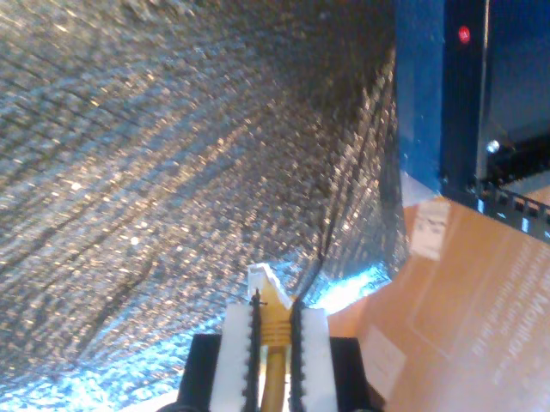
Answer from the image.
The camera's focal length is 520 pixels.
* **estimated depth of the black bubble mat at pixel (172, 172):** 31 centimeters.
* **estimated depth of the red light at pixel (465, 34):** 41 centimeters.
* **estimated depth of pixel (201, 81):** 31 centimeters.
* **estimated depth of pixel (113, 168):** 29 centimeters.
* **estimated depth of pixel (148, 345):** 33 centimeters.
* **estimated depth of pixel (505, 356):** 108 centimeters.
